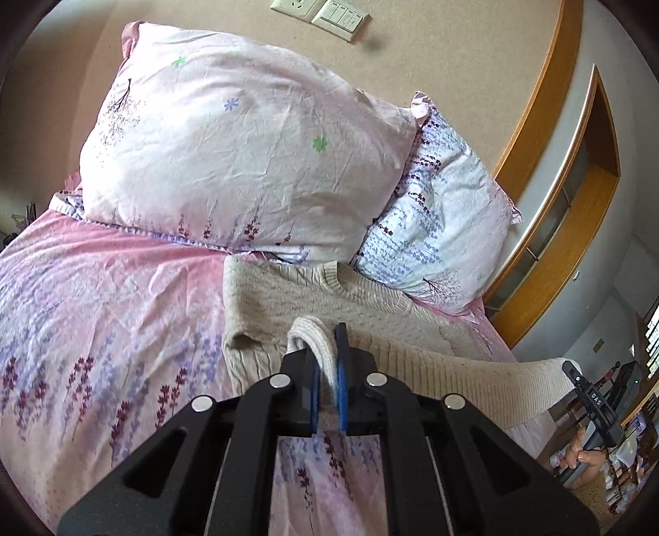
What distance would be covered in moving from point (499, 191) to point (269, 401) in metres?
0.677

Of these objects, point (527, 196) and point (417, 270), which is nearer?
point (417, 270)

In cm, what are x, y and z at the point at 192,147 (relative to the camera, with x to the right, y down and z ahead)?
(-16.8, -15.0, 25.6)

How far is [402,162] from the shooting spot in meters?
0.415

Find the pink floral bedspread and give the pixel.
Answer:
(102, 320)

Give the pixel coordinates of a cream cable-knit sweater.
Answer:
(288,304)

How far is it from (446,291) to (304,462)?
0.466 meters

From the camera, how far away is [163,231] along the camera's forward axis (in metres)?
0.311

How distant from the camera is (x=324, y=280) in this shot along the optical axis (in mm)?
419

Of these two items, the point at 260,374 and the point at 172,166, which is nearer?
the point at 260,374

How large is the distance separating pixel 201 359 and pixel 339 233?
0.928 feet

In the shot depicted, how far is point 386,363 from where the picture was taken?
0.458 ft

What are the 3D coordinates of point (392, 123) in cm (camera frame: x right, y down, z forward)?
(10.7, -24.2, 36.3)

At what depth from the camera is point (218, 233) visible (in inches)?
13.13

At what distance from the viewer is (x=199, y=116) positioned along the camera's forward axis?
0.800 feet

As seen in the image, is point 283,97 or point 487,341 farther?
point 487,341

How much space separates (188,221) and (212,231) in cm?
4.0

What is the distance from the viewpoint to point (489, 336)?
62.2cm

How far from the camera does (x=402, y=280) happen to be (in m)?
0.495
